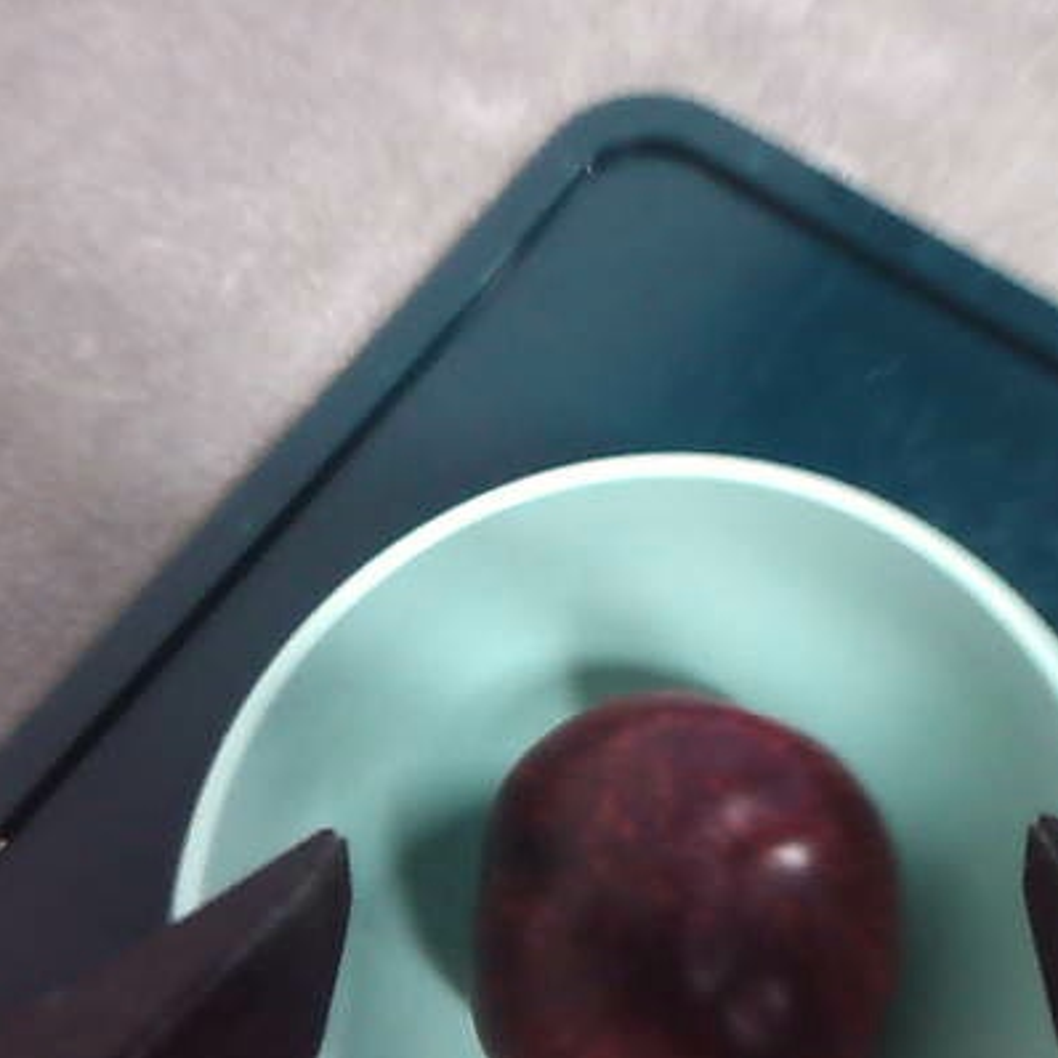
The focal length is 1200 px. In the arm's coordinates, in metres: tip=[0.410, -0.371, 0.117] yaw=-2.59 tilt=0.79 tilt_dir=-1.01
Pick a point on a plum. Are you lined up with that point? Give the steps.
Plum: pixel (692, 929)
Where the gripper would land if it went straight down: (703, 901)
Gap right in the image ≈ -0.001 m
Gap up in the image ≈ -0.003 m
Image right, in the arm's axes = (cos(yaw), sin(yaw)) = (cos(-2.59), sin(-2.59)) = (-0.852, -0.524)
Image up, in the arm's axes = (-sin(yaw), cos(yaw)) = (0.524, -0.852)
Move = gap right × image right + gap up × image up = -0.001 × (-0.852, -0.524) + (-0.003) × (0.524, -0.852) = (-0.001, 0.003) m
Target = tip + move = (0.410, -0.371) + (-0.001, 0.003) = (0.409, -0.368) m
Distance to move = √((-0.001)² + 0.003²) = 0.003 m
Lined up (within 0.02 m)? 0.003 < 0.02, so yes
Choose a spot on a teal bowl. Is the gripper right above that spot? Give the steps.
Teal bowl: pixel (939, 676)
Where the gripper would land if it went straight down: (703, 901)
Gap right in the image ≈ 0.037 m
Gap up in the image ≈ 0.038 m
Image right, in the arm's axes = (cos(yaw), sin(yaw)) = (cos(-2.59), sin(-2.59)) = (-0.852, -0.524)
Image up, in the arm's axes = (-sin(yaw), cos(yaw)) = (0.524, -0.852)
Move = gap right × image right + gap up × image up = 0.037 × (-0.852, -0.524) + 0.038 × (0.524, -0.852) = (-0.012, -0.052) m
Target = tip + move = (0.410, -0.371) + (-0.012, -0.052) = (0.398, -0.423) m
Distance to move = √((-0.012)² + (-0.052)²) = 0.053 m
Lined up (within 0.02 m)? 0.053 ≥ 0.02, so no
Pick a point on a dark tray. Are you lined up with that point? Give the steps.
Dark tray: pixel (753, 301)
Where the gripper would land if it went straight down: (703, 901)
Gap right in the image ≈ 0.012 m
Gap up in the image ≈ 0.130 m
Image right, in the arm's axes = (cos(yaw), sin(yaw)) = (cos(-2.59), sin(-2.59)) = (-0.852, -0.524)
Image up, in the arm's axes = (-sin(yaw), cos(yaw)) = (0.524, -0.852)
Move = gap right × image right + gap up × image up = 0.012 × (-0.852, -0.524) + 0.130 × (0.524, -0.852) = (0.058, -0.117) m
Target = tip + move = (0.410, -0.371) + (0.058, -0.117) = (0.468, -0.488) m
Distance to move = √(0.058² + (-0.117)²) = 0.131 m
Lined up (within 0.02 m)? 0.131 ≥ 0.02, so no
